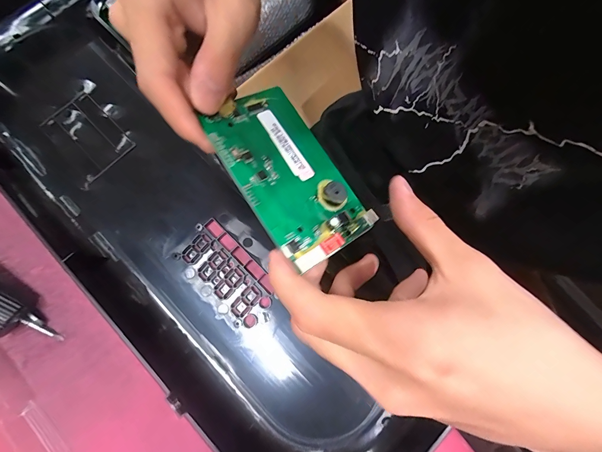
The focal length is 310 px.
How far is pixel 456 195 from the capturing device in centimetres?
34.5

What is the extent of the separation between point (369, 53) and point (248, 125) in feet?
0.667

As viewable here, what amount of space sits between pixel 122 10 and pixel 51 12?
22.1cm

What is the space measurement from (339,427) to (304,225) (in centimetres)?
14.9

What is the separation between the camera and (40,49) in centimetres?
29.7

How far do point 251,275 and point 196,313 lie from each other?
5.1cm

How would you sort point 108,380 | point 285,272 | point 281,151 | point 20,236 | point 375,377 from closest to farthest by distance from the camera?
point 375,377 < point 285,272 < point 281,151 < point 108,380 < point 20,236

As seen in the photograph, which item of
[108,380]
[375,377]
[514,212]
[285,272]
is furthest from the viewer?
[514,212]

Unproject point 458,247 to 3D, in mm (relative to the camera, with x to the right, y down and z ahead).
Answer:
(72, 10, 142)

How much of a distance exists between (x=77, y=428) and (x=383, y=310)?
0.244m

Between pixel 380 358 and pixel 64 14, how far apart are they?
0.397 m

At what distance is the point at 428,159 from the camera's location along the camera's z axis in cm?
34.7

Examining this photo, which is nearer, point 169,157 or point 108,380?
point 108,380

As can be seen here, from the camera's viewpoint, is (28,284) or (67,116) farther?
(67,116)

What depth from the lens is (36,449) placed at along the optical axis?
21.7 centimetres

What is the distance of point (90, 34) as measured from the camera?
296mm

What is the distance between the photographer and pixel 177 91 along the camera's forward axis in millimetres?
160

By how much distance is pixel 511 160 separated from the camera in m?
0.277

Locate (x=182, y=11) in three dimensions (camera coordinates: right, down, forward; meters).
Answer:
(-0.060, -0.108, 0.157)

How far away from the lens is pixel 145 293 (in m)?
0.239

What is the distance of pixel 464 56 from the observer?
25.7cm

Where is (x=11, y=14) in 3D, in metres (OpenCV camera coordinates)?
(-0.262, -0.191, 0.280)

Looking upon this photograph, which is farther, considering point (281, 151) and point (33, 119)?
point (33, 119)
